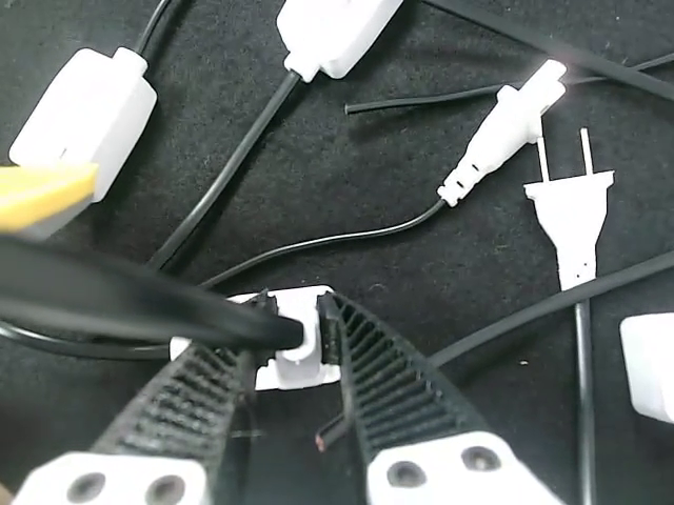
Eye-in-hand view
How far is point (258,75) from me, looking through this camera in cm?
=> 18.1 cm.
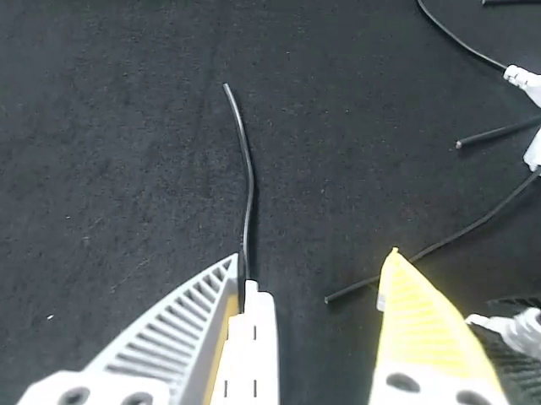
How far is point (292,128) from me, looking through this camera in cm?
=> 23.1 cm.
